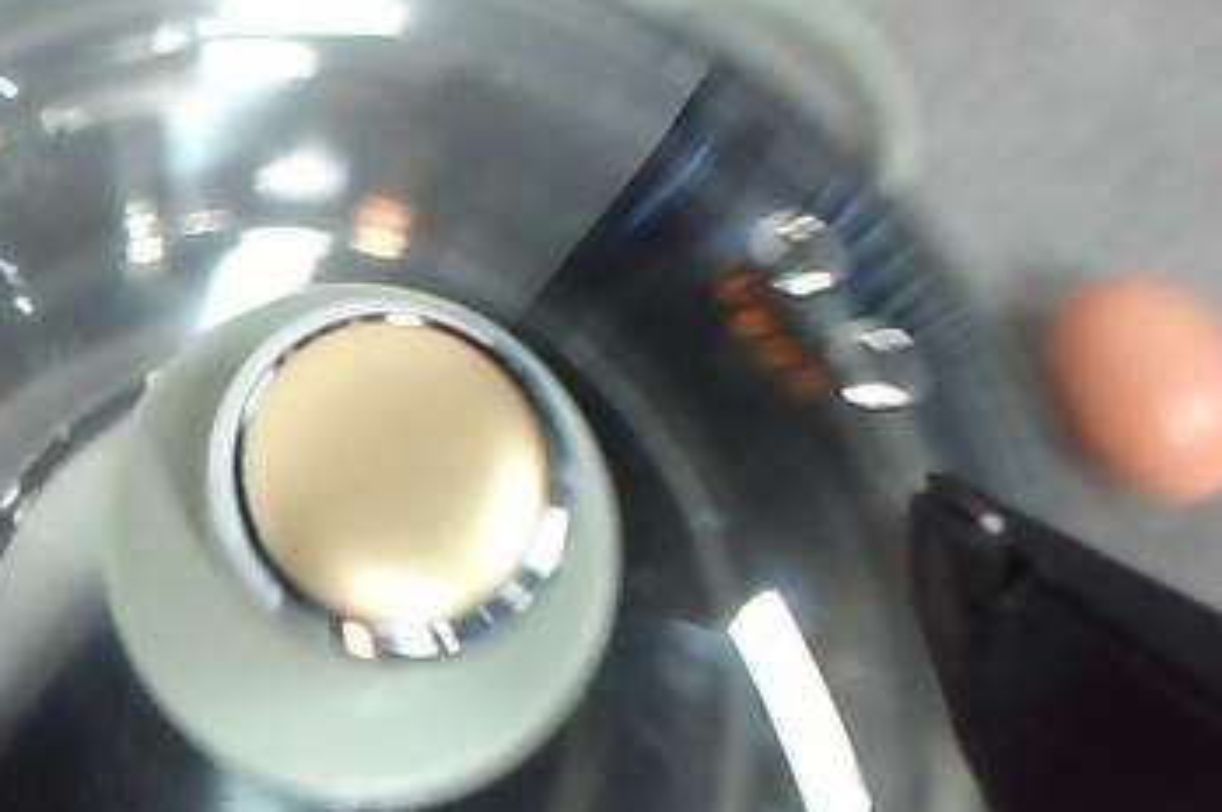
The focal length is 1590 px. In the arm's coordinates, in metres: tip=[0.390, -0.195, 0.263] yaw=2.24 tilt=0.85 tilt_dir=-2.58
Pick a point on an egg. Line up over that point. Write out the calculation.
Egg: at (1153, 390)
Going straight down, the gripper lands at: (308, 725)
Gap right in the picture ≈ 0.218 m
Gap up in the picture ≈ 0.108 m
Picture right, in the arm's axes = (cos(yaw), sin(yaw)) = (cos(2.24), sin(2.24)) = (-0.620, 0.784)
Picture up, in the arm's axes = (-sin(yaw), cos(yaw)) = (-0.784, -0.620)
Move = gap right × picture right + gap up × picture up = 0.218 × (-0.620, 0.784) + 0.108 × (-0.784, -0.620) = (-0.220, 0.104) m
New position = tip + move = (0.390, -0.195) + (-0.220, 0.104) = (0.170, -0.091) m
Distance to move = √((-0.220)² + 0.104²) = 0.243 m
Lined up before the move (within 0.02 m)? 0.243 ≥ 0.02, so no
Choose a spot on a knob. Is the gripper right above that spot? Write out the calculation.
Knob: at (393, 533)
Going straight down, the gripper lands at: (308, 725)
Gap right in the picture ≈ 0.008 m
Gap up in the picture ≈ 0.018 m
Picture right, in the arm's axes = (cos(yaw), sin(yaw)) = (cos(2.24), sin(2.24)) = (-0.620, 0.784)
Picture up, in the arm's axes = (-sin(yaw), cos(yaw)) = (-0.784, -0.620)
Move = gap right × picture right + gap up × picture up = 0.008 × (-0.620, 0.784) + 0.018 × (-0.784, -0.620) = (-0.019, -0.005) m
New position = tip + move = (0.390, -0.195) + (-0.019, -0.005) = (0.371, -0.200) m
Distance to move = √((-0.019)² + (-0.005)²) = 0.01965 m
Lined up (within 0.02 m)? 0.01965 < 0.02, so yes
